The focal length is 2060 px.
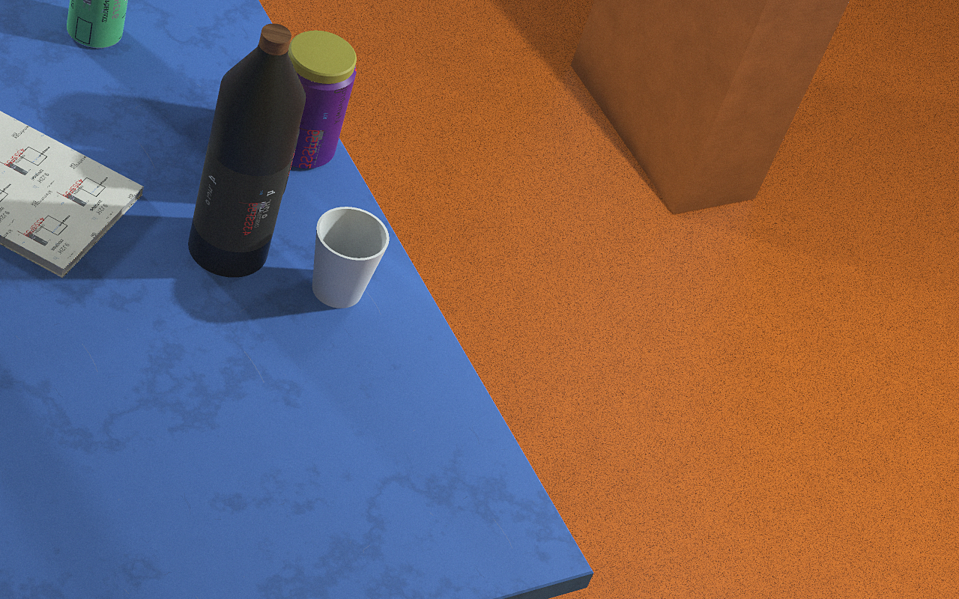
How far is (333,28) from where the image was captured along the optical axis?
3.700 metres

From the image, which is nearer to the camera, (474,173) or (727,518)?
(727,518)

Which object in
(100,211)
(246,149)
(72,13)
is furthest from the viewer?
(72,13)

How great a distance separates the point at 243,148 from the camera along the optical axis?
6.874ft

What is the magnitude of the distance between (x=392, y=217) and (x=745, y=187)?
64.9 cm

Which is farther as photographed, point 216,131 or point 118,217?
point 118,217

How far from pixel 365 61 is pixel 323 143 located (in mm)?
1338

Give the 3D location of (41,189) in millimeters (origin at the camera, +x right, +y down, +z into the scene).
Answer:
(-475, -119, 2231)

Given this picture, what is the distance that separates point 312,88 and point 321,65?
0.028m

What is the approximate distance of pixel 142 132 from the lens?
92.51 inches

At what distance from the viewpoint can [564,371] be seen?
3263mm

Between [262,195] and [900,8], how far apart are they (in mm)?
2353

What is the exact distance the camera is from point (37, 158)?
2.262 m

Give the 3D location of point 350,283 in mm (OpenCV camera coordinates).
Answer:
(-138, -17, 2203)

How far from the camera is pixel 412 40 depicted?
3.732 m

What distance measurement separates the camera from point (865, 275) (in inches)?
141.64

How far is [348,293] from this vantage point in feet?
7.276
